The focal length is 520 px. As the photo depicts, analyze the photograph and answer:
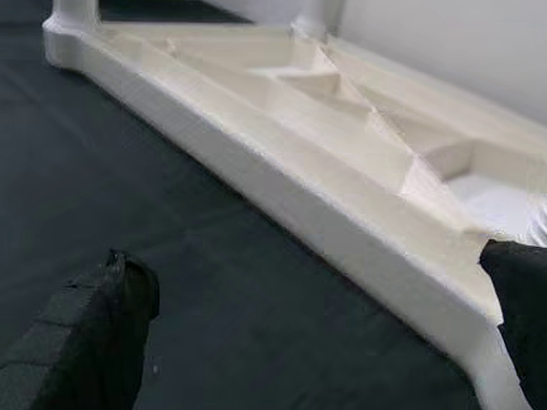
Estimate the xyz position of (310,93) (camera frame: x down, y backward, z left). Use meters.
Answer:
(-0.106, -0.494, -0.037)

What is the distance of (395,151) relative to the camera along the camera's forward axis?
1.367 ft

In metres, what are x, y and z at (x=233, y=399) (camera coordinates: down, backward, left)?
(0.087, -0.229, 0.017)

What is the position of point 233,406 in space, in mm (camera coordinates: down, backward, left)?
(89, -226, 17)

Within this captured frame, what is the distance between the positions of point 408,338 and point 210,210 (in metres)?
0.16

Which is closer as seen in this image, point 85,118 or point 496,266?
point 496,266

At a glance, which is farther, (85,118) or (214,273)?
(85,118)

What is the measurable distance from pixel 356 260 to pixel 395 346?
60mm

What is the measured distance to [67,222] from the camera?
0.31 m

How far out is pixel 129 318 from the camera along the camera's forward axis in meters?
0.09

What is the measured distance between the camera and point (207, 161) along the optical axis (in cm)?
40.8

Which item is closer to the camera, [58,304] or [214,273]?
[58,304]

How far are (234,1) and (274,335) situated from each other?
0.75m

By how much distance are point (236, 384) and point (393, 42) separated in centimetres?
59.0

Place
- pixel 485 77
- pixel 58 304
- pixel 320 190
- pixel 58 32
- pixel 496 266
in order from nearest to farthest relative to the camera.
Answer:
1. pixel 58 304
2. pixel 496 266
3. pixel 320 190
4. pixel 58 32
5. pixel 485 77

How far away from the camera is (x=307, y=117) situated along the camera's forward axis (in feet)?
1.54

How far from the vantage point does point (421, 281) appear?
0.946 feet

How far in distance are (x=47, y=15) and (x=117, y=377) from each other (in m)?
0.66

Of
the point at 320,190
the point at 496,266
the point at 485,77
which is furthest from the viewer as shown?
the point at 485,77

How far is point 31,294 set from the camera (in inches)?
10.16

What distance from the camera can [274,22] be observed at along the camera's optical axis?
2.758ft

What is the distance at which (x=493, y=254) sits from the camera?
100 mm

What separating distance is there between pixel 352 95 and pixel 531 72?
0.753 feet
